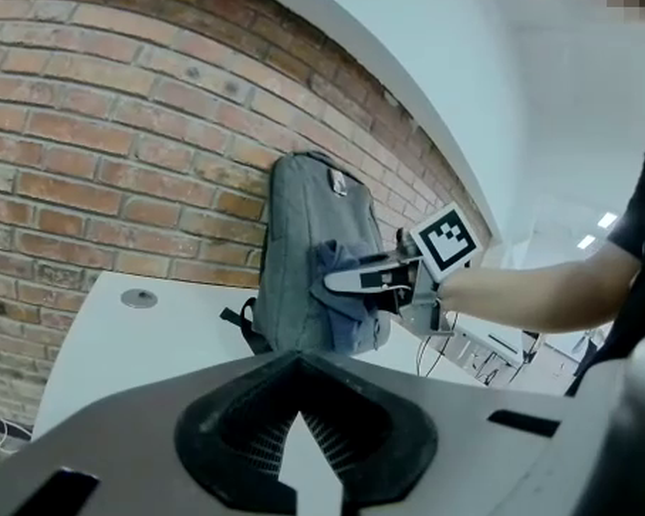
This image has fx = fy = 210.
Q: Taking depth into account, what's the distance between the point at x=384, y=179 and the point at x=353, y=169? Tell me briefly.
A: roughly 15.2 centimeters
Q: Hey, which is nearer the camera, the point at x=407, y=371 or the point at x=384, y=179? Tell me briefly.
A: The point at x=407, y=371 sits closer.
Q: I want to know how far the point at x=407, y=371 is from the point at x=137, y=202. Tell me briefly.
A: They're about 65.9 centimeters apart.
Q: Estimate depth: the point at x=385, y=222. Tell me briefly.
A: About 77.2 centimeters from the camera.
Q: At what distance from the camera does the point at x=340, y=285 appear? Tell me briefly.
A: I'd say 27.4 centimeters.
Q: I'd like the distance from the camera to the point at x=353, y=169. Tell me briefly.
A: 59.8 centimeters.
